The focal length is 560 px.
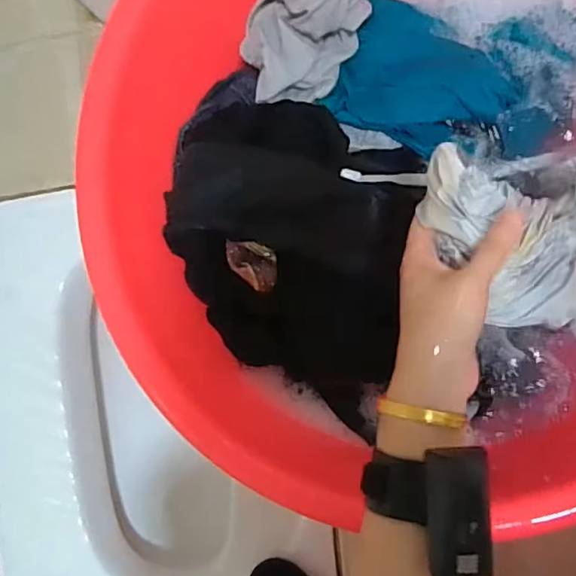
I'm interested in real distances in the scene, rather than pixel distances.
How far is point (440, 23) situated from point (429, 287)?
36.7cm

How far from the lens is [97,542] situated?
0.70 m

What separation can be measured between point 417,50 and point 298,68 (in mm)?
115

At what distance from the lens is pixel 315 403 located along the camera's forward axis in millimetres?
558

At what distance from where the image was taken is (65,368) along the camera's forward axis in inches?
28.61

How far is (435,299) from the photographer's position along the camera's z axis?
1.110 feet

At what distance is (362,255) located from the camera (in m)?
0.51

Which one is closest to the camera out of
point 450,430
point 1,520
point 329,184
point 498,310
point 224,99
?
point 450,430

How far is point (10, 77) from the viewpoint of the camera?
0.78m

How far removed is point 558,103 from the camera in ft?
1.81

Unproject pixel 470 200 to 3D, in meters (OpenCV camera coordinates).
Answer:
(0.122, -0.057, 0.375)

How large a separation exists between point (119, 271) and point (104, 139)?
4.51 inches

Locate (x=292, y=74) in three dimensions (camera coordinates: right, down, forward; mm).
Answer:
(7, -197, 560)

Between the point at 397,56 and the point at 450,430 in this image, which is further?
the point at 397,56

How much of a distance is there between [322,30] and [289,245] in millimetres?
198

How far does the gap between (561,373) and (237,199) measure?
0.34m

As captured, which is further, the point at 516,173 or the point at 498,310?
the point at 516,173

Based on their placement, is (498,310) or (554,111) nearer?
(498,310)

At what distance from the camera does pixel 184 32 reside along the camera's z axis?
571 mm

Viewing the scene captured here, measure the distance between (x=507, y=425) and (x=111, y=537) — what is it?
522mm

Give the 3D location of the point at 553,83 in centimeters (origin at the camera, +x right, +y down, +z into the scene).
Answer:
(25.9, -19.7, 55.6)

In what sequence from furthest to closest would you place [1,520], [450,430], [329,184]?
[1,520], [329,184], [450,430]

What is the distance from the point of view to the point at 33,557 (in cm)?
73.7
